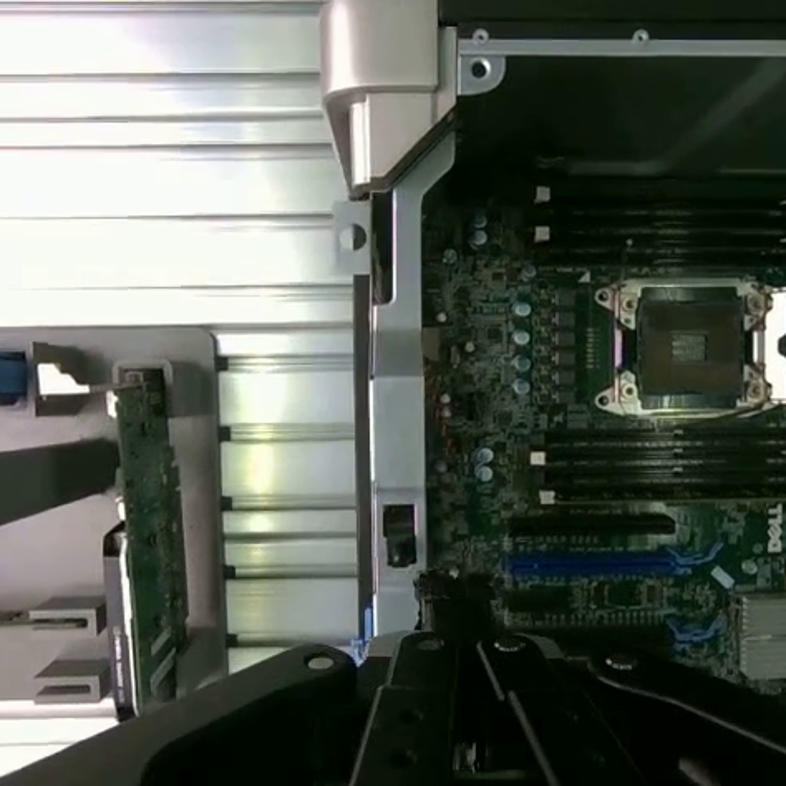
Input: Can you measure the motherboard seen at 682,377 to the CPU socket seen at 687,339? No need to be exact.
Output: 0.02 m
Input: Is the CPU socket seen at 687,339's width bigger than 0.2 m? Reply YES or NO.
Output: NO
